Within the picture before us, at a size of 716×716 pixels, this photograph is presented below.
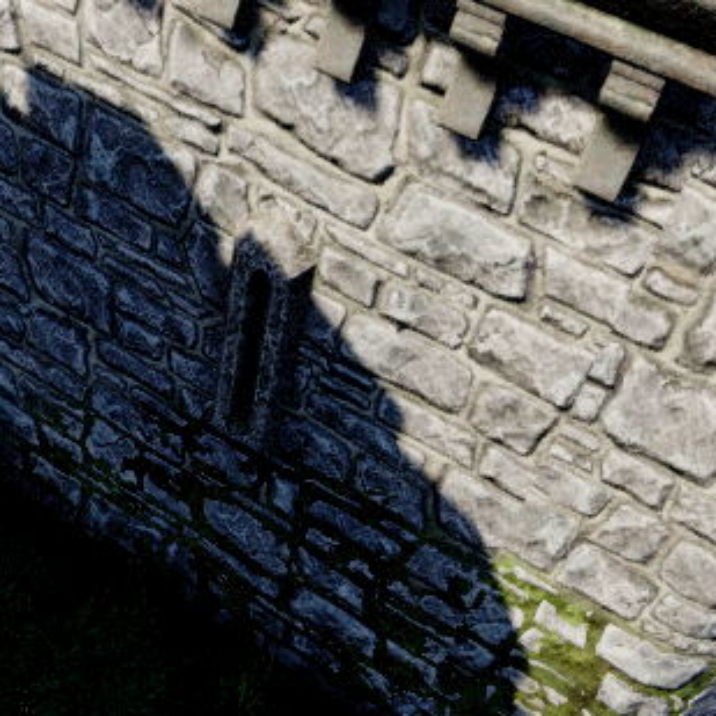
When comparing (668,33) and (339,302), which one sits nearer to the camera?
(668,33)

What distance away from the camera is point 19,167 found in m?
7.67

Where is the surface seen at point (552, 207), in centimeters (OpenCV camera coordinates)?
(136, -104, 499)

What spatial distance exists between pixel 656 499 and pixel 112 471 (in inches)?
255

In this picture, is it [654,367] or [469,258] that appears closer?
[654,367]

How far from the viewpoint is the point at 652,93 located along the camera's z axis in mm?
4018

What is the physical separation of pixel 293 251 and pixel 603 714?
5.29 m

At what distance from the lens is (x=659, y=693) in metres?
6.60

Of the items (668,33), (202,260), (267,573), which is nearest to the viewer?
(668,33)

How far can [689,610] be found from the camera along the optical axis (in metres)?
5.92

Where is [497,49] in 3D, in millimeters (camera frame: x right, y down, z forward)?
(851, -1850, 4369)

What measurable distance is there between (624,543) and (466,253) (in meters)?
2.75

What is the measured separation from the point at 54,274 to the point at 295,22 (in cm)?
417

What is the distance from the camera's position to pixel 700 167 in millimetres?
4371

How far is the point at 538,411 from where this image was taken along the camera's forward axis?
580 centimetres

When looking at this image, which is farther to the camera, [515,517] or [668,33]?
[515,517]

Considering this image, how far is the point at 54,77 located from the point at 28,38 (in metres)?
0.37

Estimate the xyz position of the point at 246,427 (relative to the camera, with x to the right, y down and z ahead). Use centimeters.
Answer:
(-106, 69, 752)

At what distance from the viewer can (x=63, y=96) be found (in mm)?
6912

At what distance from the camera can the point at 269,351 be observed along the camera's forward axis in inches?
270

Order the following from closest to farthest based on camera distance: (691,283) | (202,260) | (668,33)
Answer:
(668,33), (691,283), (202,260)

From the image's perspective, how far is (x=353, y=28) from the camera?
5.04 metres

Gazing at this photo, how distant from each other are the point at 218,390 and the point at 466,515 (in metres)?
2.71
